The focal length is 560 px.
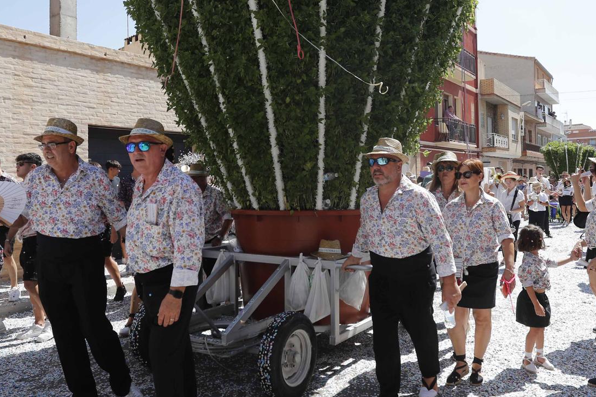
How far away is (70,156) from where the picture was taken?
3.84 metres

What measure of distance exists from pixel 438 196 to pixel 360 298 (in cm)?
125

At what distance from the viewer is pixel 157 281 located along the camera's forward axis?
134 inches

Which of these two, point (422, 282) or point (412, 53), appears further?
point (412, 53)

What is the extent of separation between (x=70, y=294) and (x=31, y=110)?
21.1 ft

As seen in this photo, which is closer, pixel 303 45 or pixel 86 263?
pixel 86 263

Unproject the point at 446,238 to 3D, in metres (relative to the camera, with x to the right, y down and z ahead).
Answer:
(1.00, 0.26, 3.84)

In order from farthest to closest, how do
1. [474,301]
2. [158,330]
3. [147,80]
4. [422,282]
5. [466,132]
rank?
[466,132] → [147,80] → [474,301] → [422,282] → [158,330]

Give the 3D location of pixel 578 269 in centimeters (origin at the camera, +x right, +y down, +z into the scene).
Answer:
(494, 124, 1010)

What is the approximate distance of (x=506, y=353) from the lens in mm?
5349

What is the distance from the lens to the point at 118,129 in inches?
423

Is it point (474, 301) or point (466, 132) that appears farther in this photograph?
point (466, 132)

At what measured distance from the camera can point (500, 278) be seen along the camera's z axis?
607 cm

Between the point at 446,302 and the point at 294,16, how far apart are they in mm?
2460

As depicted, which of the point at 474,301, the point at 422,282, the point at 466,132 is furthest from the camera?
the point at 466,132

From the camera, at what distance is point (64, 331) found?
384cm

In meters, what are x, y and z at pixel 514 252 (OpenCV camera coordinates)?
(1.81, 0.45, 4.78)

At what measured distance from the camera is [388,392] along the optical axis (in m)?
3.90

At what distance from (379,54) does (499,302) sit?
4.41m

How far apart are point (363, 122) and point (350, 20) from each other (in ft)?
2.76

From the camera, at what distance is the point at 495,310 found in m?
7.11

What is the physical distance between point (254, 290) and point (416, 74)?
2420 mm

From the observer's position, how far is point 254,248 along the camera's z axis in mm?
5084
